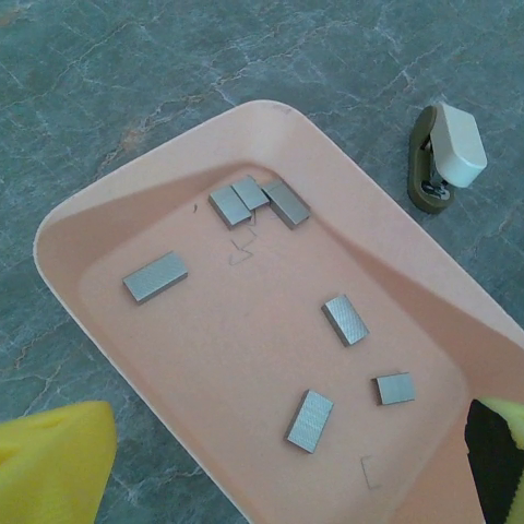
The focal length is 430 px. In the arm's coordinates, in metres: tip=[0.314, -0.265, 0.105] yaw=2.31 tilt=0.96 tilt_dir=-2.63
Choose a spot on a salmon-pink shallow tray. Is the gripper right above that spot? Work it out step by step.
Salmon-pink shallow tray: at (222, 354)
Going straight down, the gripper lands at: (222, 447)
Gap right in the image ≈ -0.002 m
Gap up in the image ≈ 0.037 m
Image right, in the arm's axes = (cos(yaw), sin(yaw)) = (cos(2.31), sin(2.31)) = (-0.674, 0.739)
Image up, in the arm's axes = (-sin(yaw), cos(yaw)) = (-0.739, -0.674)
Move = gap right × image right + gap up × image up = -0.002 × (-0.674, 0.739) + 0.037 × (-0.739, -0.674) = (-0.026, -0.026) m
New position = tip + move = (0.314, -0.265) + (-0.026, -0.026) = (0.288, -0.291) m
Distance to move = √((-0.026)² + (-0.026)²) = 0.037 m
Lined up (within 0.02 m)? 0.037 ≥ 0.02, so no
